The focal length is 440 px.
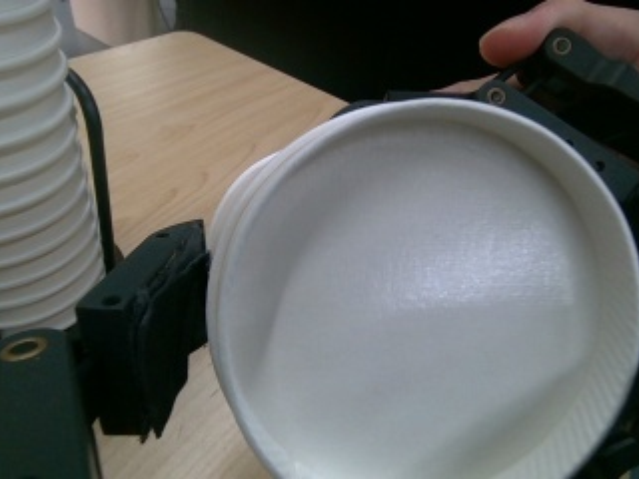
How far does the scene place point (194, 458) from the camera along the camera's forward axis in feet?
0.68

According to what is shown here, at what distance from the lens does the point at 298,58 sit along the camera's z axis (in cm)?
127.4

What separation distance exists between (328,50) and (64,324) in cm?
112.9

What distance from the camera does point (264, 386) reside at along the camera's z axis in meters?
0.08

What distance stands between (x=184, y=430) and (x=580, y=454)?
19.0 centimetres

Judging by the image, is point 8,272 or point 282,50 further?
point 282,50

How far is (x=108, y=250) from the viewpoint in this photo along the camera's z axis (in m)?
0.24

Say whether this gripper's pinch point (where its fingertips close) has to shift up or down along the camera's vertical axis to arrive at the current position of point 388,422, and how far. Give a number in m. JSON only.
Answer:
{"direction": "down", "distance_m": 0.028}

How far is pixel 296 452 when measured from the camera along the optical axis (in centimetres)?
8.1

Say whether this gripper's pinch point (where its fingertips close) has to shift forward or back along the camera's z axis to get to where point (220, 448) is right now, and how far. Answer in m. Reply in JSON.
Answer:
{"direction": "forward", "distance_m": 0.100}

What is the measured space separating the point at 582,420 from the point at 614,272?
0.03m

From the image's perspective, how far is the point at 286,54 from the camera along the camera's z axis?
4.250 ft

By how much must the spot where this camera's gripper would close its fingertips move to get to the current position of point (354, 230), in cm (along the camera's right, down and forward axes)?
(-0.4, -0.9, -3.1)

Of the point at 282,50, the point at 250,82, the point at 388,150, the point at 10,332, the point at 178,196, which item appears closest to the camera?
the point at 388,150

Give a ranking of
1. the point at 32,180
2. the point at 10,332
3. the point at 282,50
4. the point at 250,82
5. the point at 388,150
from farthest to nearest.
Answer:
the point at 282,50 > the point at 250,82 > the point at 10,332 > the point at 32,180 > the point at 388,150

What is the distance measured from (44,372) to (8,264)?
0.521 feet

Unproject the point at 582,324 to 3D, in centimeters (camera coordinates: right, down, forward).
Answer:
(5.1, 1.7, 8.4)

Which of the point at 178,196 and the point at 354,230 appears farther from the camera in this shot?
the point at 178,196

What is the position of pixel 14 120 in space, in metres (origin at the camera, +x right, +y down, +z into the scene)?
(-0.111, -0.044, 0.159)

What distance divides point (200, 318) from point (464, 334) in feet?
0.17

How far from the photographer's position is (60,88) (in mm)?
176

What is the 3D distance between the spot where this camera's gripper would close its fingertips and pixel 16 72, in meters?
0.14

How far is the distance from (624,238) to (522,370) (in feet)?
0.10

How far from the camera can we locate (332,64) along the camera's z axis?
1210 millimetres

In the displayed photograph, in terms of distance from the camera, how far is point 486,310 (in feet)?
0.28

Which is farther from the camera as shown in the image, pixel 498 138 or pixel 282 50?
pixel 282 50

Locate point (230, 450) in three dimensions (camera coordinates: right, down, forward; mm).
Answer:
(-44, 104, 213)
